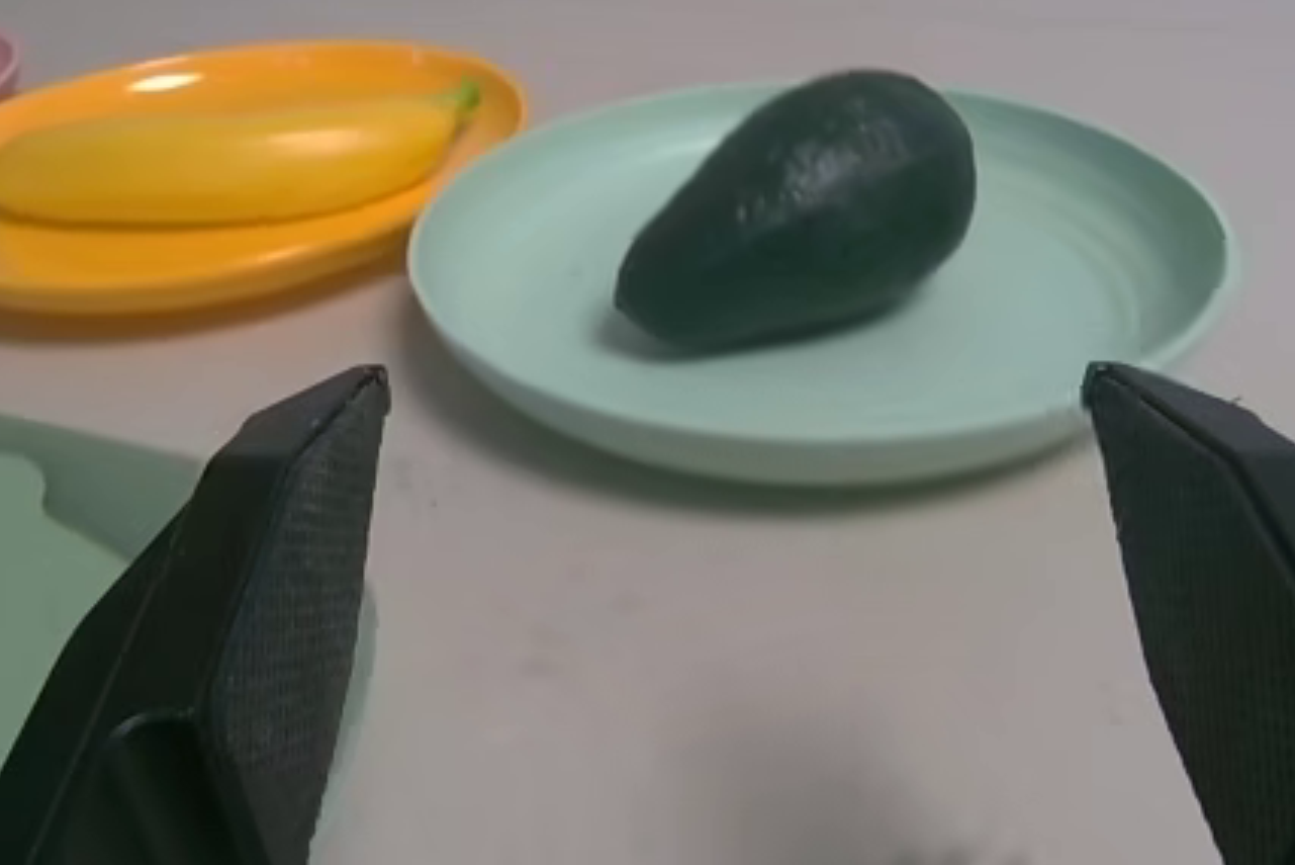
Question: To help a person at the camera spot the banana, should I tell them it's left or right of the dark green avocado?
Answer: Left

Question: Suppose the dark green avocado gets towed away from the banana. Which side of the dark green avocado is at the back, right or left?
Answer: Left

